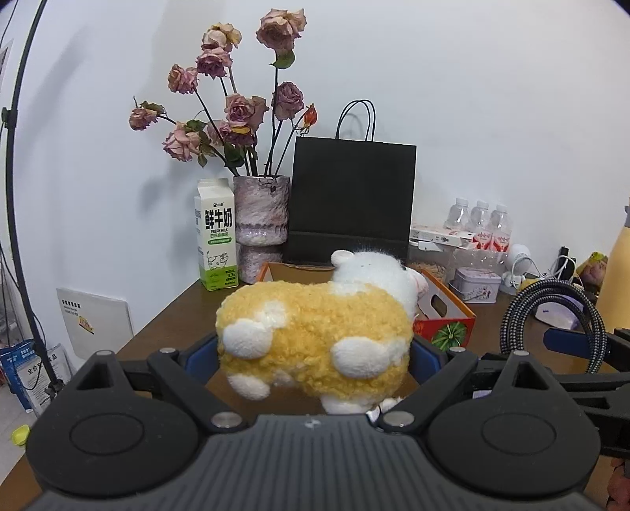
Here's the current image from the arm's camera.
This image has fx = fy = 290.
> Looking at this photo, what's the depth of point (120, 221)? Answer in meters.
It's about 0.746 m away.
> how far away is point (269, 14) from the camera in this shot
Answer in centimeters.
It's 32.0 cm away.
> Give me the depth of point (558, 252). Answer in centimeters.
It's about 66.3 cm away.
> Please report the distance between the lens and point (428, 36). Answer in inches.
Somewhere near 21.3 in.
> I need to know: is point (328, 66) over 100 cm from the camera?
nope
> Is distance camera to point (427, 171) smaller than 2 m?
yep
